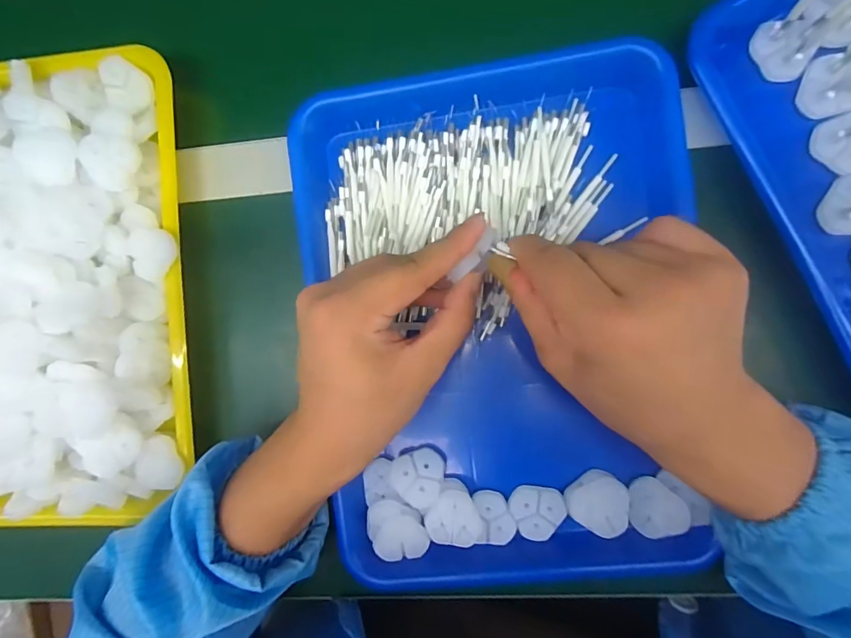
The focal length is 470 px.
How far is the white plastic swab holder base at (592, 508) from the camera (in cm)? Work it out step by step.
Edge pixels: (599, 469), (600, 537)
True span ~ 4.4 cm
Span in the image = sqrt((600 - 599)**2 + (537 - 469)**2) = 68 px
Distance from the camera = focal length * true span / span in the image = 470 * 4.4 / 68 = 30.4 cm
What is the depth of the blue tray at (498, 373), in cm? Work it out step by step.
Edge pixels: (481, 65), (546, 582)
True span ~ 35.2 cm
Span in the image = sqrt((546 - 481)**2 + (582 - 65)**2) = 521 px
Distance from the camera = focal length * true span / span in the image = 470 * 35.2 / 521 = 31.8 cm
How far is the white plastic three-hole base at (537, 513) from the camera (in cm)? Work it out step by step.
Edge pixels: (509, 511), (566, 511)
True span ~ 3.9 cm
Span in the image = 566 - 509 = 57 px
Distance from the camera = focal length * true span / span in the image = 470 * 3.9 / 57 = 32.2 cm
